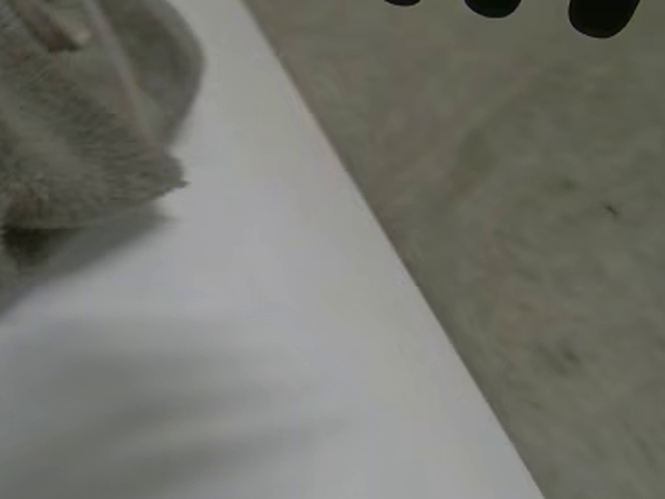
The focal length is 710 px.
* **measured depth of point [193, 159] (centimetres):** 45.6
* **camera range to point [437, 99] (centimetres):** 65.1
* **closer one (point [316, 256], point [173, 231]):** point [173, 231]
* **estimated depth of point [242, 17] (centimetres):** 74.5
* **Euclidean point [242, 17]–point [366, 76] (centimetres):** 15.9
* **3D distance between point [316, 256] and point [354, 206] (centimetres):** 14.4
